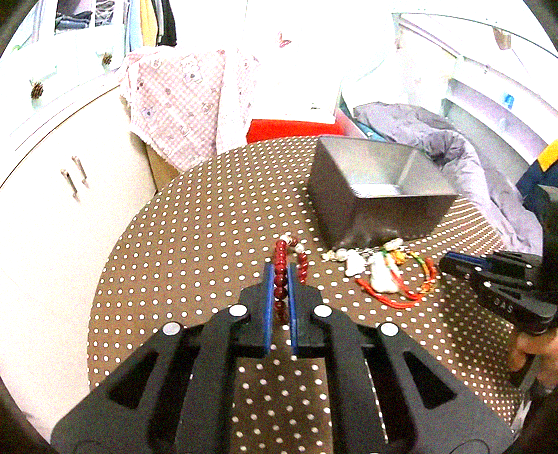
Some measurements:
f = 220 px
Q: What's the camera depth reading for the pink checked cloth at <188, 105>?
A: roughly 74.8 cm
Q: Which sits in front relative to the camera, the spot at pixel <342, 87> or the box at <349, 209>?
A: the box at <349, 209>
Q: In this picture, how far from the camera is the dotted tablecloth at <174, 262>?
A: roughly 16.1 cm
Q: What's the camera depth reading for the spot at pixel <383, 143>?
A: roughly 21.5 cm
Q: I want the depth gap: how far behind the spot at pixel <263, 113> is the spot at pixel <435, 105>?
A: roughly 21.4 cm
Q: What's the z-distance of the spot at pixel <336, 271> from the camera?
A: roughly 17.3 cm
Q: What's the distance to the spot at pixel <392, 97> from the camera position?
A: roughly 143.6 cm
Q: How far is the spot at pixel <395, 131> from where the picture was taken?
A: roughly 106.2 cm
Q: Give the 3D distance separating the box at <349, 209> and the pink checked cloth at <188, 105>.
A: roughly 86.1 cm
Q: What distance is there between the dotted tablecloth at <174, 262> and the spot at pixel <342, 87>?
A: roughly 167.1 cm
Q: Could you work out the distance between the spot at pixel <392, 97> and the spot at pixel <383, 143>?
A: roughly 173.6 cm
